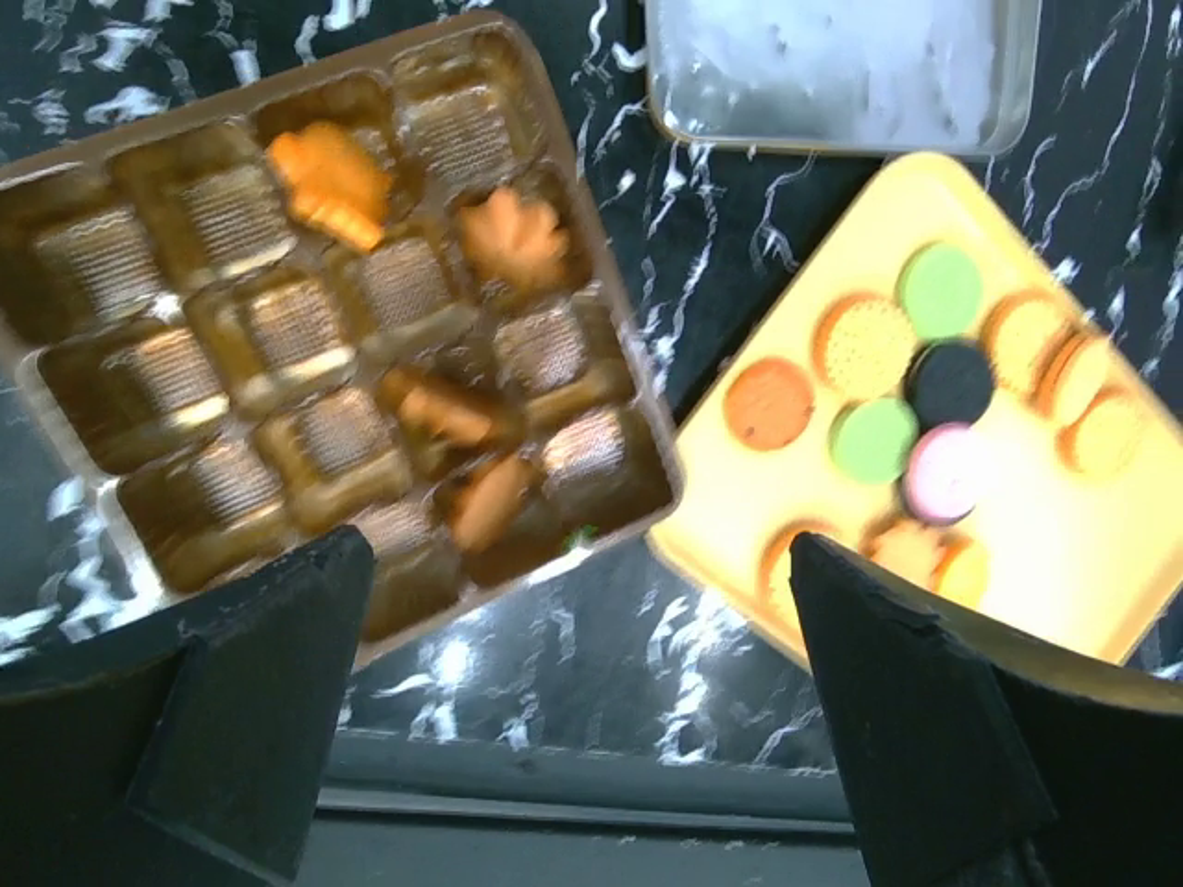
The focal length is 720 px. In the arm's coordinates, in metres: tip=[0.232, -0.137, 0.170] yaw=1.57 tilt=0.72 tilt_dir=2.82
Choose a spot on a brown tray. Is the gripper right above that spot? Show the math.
Brown tray: pixel (198, 352)
Going straight down, the gripper lands at: (501, 444)
Offset right in the image: about -0.104 m
Offset up in the image: about 0.031 m
Image right, in the arm's axes = (cos(yaw), sin(yaw)) = (cos(1.57), sin(1.57)) = (0.001, 1.000)
Image up, in the arm's axes = (-sin(yaw), cos(yaw)) = (-1.000, 0.001)
Move = offset right * image right + offset up * image up = -0.104 * (0.001, 1.000) + 0.031 * (-1.000, 0.001) = (-0.031, -0.104) m
Goal = tip + move = (0.232, -0.137) + (-0.031, -0.104) = (0.201, -0.241) m
Distance to move = sqrt((-0.031)^2 + (-0.104)^2) = 0.109 m
Lined up (within 0.02 m)? 0.109 >= 0.02, so no
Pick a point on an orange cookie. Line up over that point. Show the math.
Orange cookie: pixel (769, 396)
Going straight down, the gripper lands at: (501, 444)
Offset right in the image: about 0.126 m
Offset up in the image: about 0.012 m
Image right, in the arm's axes = (cos(yaw), sin(yaw)) = (cos(1.57), sin(1.57)) = (0.001, 1.000)
Image up, in the arm's axes = (-sin(yaw), cos(yaw)) = (-1.000, 0.001)
Move = offset right * image right + offset up * image up = 0.126 * (0.001, 1.000) + 0.012 * (-1.000, 0.001) = (-0.012, 0.126) m
Goal = tip + move = (0.232, -0.137) + (-0.012, 0.126) = (0.220, -0.011) m
Distance to move = sqrt((-0.012)^2 + 0.126^2) = 0.127 m
Lined up before the move (within 0.02 m)? 0.127 >= 0.02, so no
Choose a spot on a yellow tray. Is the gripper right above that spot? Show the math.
Yellow tray: pixel (1085, 553)
Going straight down, the gripper lands at: (501, 444)
Offset right in the image: about 0.333 m
Offset up in the image: about -0.080 m
Image right, in the arm's axes = (cos(yaw), sin(yaw)) = (cos(1.57), sin(1.57)) = (0.001, 1.000)
Image up, in the arm's axes = (-sin(yaw), cos(yaw)) = (-1.000, 0.001)
Move = offset right * image right + offset up * image up = 0.333 * (0.001, 1.000) + (-0.080) * (-1.000, 0.001) = (0.080, 0.333) m
Goal = tip + move = (0.232, -0.137) + (0.080, 0.333) = (0.312, 0.196) m
Distance to move = sqrt(0.080^2 + 0.333^2) = 0.342 m
Lined up (within 0.02 m)? 0.342 >= 0.02, so no
